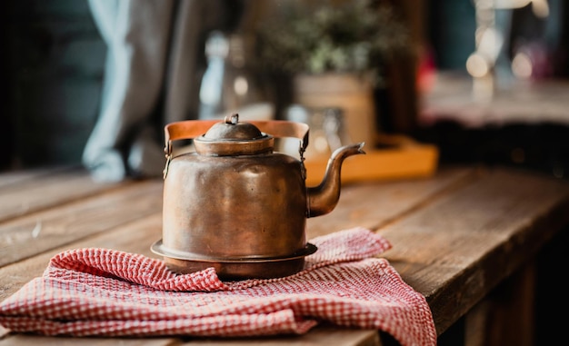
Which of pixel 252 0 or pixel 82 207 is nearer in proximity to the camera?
pixel 82 207

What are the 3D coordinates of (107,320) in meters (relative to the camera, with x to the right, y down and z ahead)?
(-0.18, 0.15, 0.86)

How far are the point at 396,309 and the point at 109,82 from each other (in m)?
1.30

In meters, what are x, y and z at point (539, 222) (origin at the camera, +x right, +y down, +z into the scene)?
(0.48, 0.09, 1.56)

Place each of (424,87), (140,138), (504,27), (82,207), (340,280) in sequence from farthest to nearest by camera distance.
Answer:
(504,27) > (424,87) > (140,138) > (82,207) > (340,280)

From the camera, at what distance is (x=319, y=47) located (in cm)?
211

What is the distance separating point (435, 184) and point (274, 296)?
106 cm

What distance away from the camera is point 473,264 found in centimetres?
121

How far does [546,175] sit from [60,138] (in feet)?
3.98

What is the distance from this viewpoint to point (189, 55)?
195cm

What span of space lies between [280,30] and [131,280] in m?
1.27

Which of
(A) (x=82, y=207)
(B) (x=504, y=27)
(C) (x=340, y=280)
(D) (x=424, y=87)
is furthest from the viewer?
(B) (x=504, y=27)

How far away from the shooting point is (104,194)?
1.76 metres

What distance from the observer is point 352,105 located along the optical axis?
6.89ft

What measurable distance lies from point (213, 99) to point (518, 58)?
18.2 feet

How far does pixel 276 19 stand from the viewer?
7.39 ft

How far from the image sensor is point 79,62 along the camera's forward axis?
2098mm

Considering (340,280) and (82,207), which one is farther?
(82,207)

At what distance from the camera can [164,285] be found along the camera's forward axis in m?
0.97

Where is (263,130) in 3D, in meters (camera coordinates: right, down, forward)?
(-0.03, -0.06, 1.11)

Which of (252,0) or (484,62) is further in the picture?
(484,62)

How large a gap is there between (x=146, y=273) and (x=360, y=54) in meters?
1.21

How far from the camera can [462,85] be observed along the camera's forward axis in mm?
6176
